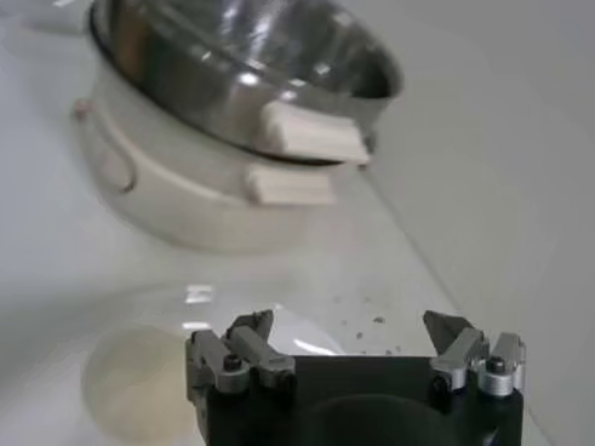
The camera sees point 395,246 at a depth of 531 mm.
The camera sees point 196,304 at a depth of 363 mm.
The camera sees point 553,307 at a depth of 449 mm.
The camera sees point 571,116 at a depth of 426 mm.
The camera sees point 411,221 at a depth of 622 mm.
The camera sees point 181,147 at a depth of 358 mm.
